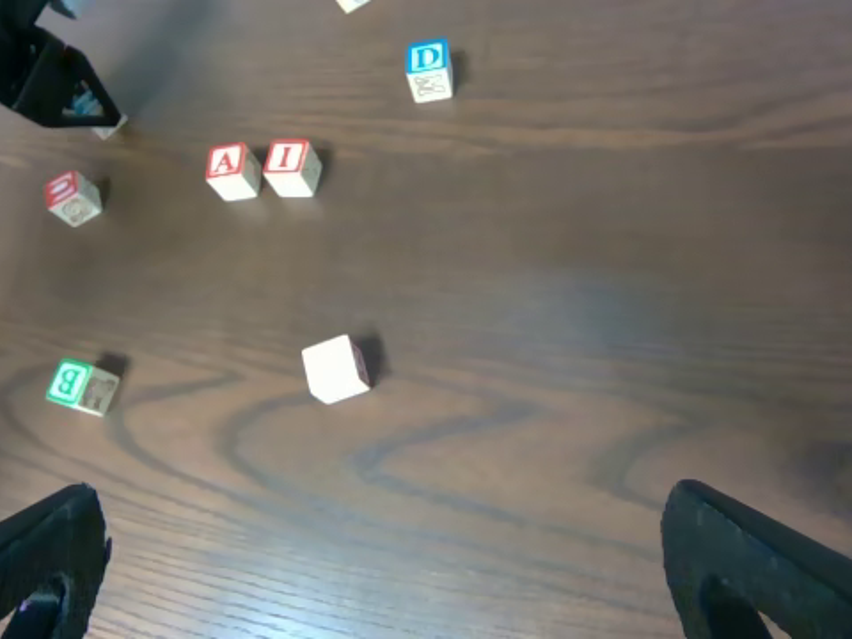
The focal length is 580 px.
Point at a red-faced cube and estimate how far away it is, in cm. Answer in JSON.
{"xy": [70, 192], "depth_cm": 47.1}
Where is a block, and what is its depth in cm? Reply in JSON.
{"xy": [334, 361], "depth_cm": 34.8}
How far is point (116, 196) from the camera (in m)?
0.498
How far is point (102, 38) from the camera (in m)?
0.595
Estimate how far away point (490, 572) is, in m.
0.308
